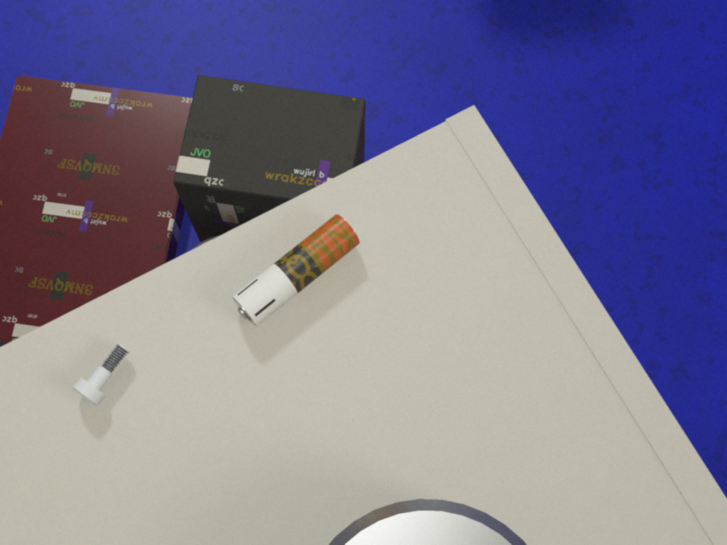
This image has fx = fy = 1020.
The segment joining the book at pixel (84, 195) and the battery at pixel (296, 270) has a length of 37.5 cm.
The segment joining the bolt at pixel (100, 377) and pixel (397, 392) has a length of 10.7 cm.
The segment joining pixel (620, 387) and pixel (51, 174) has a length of 46.8 cm.
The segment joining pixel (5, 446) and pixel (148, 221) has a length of 34.6 cm.
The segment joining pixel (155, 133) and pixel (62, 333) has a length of 36.1 cm.
